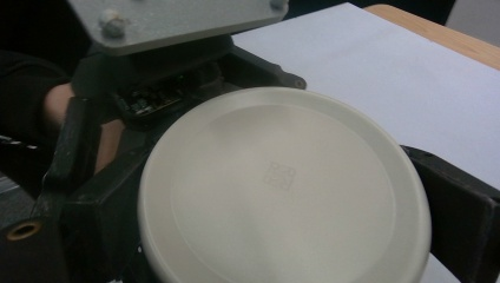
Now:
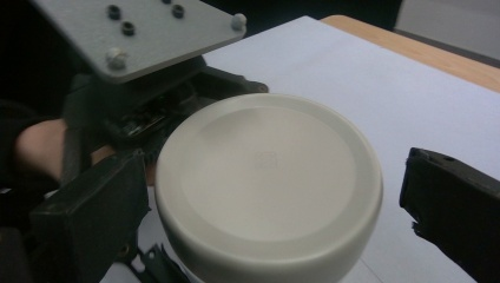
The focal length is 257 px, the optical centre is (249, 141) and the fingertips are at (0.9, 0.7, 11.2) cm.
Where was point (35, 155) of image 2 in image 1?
[60, 115]
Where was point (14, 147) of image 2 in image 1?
[43, 105]
